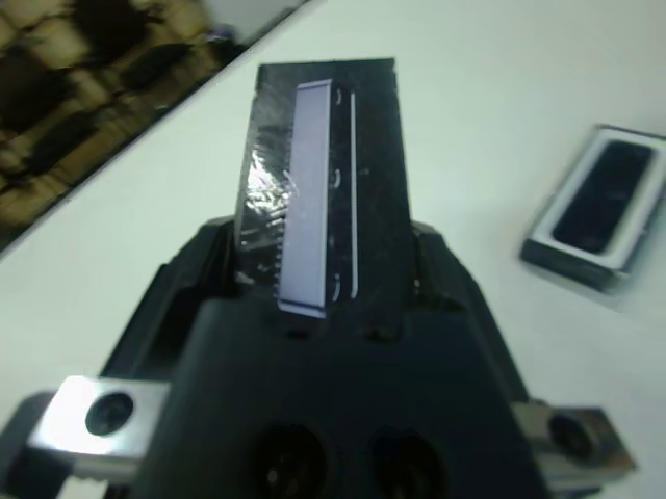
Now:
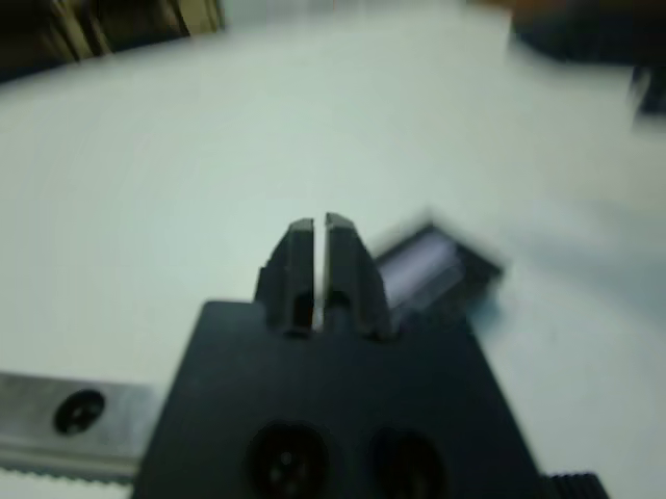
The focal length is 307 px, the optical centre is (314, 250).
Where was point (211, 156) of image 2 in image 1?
hidden
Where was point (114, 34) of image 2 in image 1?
[106, 63]
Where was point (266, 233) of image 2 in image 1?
[429, 183]
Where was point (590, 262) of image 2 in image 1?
out of view
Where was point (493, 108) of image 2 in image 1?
out of view
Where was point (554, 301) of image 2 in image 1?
out of view
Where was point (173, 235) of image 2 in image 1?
hidden
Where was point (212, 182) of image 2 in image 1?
hidden
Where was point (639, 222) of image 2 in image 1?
out of view
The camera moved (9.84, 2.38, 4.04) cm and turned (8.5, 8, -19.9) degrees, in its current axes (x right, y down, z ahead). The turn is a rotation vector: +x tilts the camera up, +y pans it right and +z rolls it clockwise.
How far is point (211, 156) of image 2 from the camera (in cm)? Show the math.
In image 1: hidden, so can't triangulate
Estimated depth ≈ 29.4 cm
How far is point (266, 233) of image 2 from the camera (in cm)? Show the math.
In image 1: (429, 183)
Lens distortion: small
Corrected for the turn = (429, 183) rotated by (-8.5, -8, 19.9) degrees = (389, 264)
Parallax in x = 389 - 266 = 123 px
Pixels from centre = 389 - 314 = 75 px
Depth = (focal length × move right - pixels from centre × move ahead) / parallax = (307 × 9.84 - 75 × 4.04) / 123 = (3020.88 - 303) / 123 = 2717.88 / 123 = 22.1 cm
